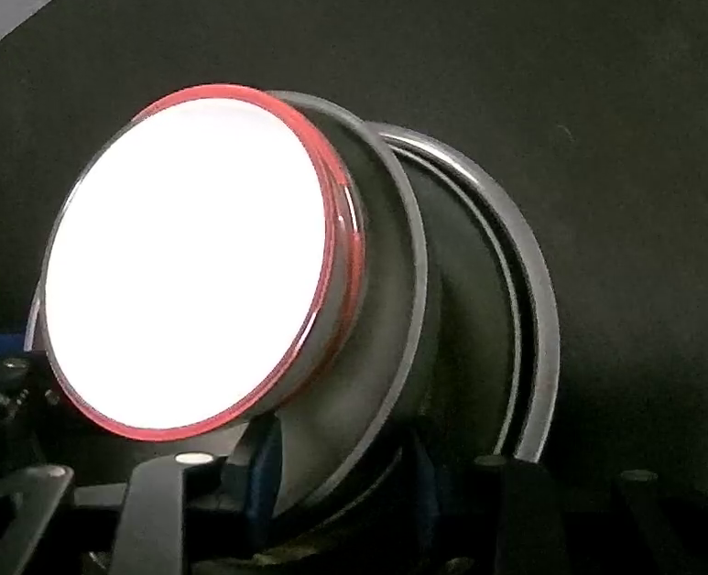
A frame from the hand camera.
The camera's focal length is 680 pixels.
Weighing the point at (430, 41) against the steel plate near (531, 291) for camera distance, the nearer is the steel plate near (531, 291).
The camera sees the point at (550, 574) at a depth of seven centimetres.
The point at (92, 395) has a depth from the camera of fifteen centimetres.
Straight-line distance, the steel plate near (531, 291) to the point at (430, 41): sixteen centimetres.
The estimated depth of the point at (218, 218) from the camera is fifteen centimetres.
Ranking the point at (323, 374) and the point at (582, 302) by depth, the farther comes out as the point at (582, 302).
The depth at the point at (235, 296) is fourteen centimetres.
